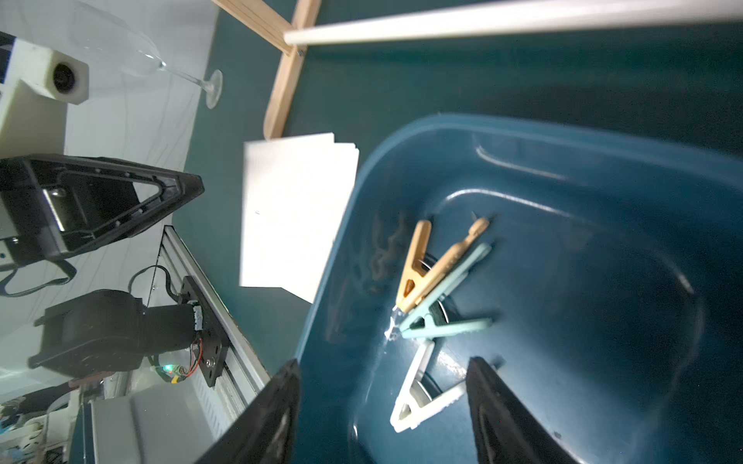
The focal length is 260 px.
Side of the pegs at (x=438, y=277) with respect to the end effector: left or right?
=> right
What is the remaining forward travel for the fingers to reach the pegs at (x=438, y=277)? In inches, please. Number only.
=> 3.0
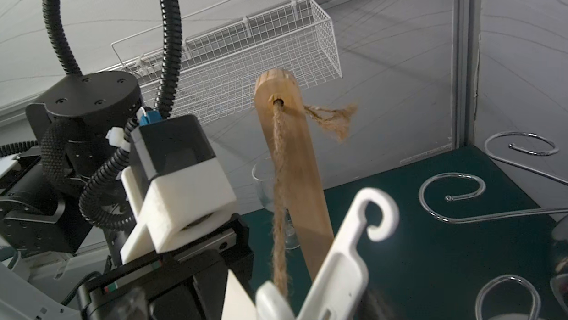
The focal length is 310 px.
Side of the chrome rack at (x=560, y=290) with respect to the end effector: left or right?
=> right
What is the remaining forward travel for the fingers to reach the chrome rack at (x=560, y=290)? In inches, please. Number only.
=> 4.6
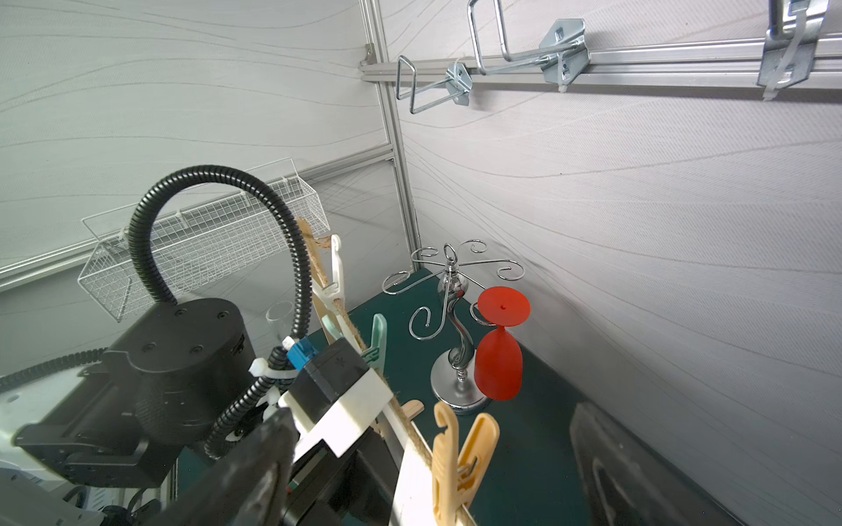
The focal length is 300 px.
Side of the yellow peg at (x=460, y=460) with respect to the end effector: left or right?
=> right
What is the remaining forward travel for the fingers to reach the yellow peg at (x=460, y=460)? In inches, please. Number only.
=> 1.2
